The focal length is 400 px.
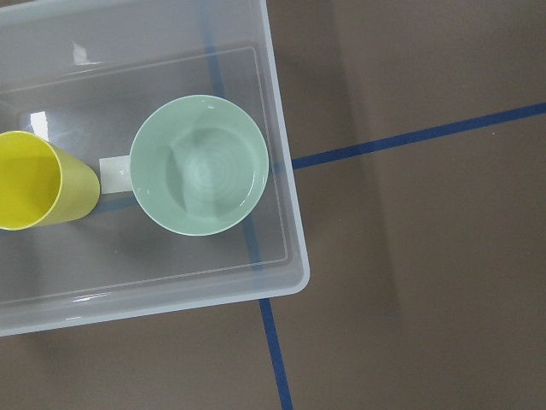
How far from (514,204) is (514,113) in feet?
0.280

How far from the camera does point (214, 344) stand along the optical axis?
0.370 metres

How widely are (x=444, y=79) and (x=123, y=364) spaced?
405 mm

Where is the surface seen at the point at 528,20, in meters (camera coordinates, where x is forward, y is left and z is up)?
(0.373, -0.241, 0.176)

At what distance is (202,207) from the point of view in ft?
1.235

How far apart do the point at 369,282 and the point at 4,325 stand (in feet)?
0.988

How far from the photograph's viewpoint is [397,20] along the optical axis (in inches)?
14.93

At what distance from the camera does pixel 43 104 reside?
393 mm

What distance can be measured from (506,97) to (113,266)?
15.90 inches

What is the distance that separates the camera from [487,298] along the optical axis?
14.19 inches

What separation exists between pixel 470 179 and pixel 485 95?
3.20 inches

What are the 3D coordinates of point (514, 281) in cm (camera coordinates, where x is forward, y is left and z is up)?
(36.0, -21.9, -6.7)

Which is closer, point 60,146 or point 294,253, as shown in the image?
point 294,253

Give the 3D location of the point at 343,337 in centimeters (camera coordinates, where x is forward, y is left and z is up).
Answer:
(36.5, -6.4, -12.0)

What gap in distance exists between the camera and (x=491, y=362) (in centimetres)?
35.7

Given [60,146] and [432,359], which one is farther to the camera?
[60,146]

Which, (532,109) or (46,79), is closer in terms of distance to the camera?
(532,109)

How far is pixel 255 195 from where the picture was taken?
1.141ft

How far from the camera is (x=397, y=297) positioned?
0.364 metres

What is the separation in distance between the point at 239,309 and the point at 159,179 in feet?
0.471

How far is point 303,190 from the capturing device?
37.5 centimetres
